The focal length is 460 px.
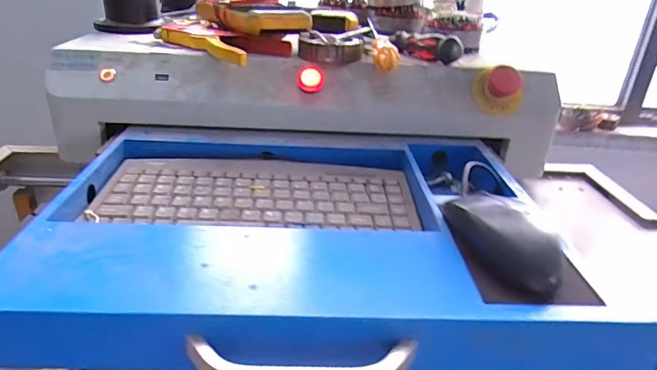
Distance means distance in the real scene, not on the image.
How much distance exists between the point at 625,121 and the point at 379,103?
1.125m

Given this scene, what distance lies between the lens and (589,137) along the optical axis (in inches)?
49.77

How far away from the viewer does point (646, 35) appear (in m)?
1.243

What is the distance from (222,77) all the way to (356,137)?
0.549 feet

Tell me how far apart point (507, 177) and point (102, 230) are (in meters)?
0.375

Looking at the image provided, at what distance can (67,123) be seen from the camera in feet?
1.706

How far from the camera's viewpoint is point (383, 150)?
51.9 centimetres

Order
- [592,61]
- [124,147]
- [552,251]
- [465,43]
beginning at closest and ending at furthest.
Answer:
1. [552,251]
2. [124,147]
3. [465,43]
4. [592,61]

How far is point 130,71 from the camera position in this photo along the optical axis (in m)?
0.521

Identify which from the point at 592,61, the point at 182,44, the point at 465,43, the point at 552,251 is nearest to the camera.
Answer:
the point at 552,251

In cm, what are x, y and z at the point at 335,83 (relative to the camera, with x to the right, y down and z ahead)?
(0.8, -11.6, 52.6)

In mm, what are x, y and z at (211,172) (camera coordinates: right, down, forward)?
(-119, -12, 471)

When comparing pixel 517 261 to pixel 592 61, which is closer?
pixel 517 261

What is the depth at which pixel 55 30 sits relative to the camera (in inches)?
65.72

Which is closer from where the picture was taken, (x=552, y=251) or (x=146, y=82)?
(x=552, y=251)

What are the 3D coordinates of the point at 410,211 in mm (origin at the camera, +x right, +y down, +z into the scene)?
(77, 25, 436)

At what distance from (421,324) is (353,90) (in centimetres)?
30.7

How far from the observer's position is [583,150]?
50.84 inches

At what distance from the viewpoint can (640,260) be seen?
0.527 metres

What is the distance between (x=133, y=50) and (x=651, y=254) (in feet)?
2.073

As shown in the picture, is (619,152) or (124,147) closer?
(124,147)

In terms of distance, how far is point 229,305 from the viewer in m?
0.301

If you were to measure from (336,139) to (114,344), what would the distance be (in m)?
0.329
